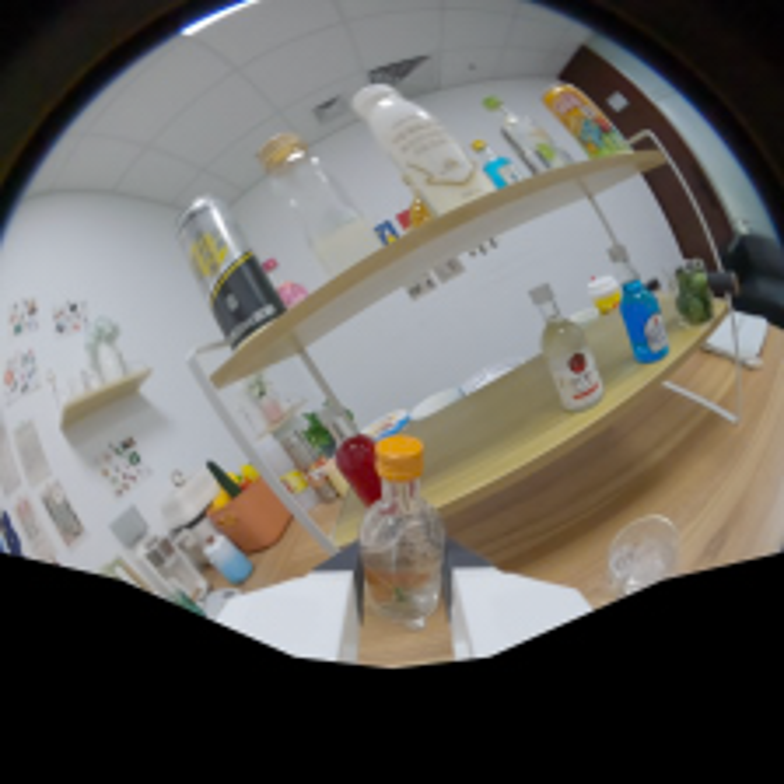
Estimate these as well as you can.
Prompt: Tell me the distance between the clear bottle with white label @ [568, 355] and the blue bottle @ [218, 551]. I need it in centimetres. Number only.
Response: 70.4

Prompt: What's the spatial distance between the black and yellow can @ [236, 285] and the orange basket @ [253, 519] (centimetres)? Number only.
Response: 60.2

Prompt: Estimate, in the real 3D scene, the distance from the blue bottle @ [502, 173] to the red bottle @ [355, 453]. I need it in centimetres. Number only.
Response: 31.3

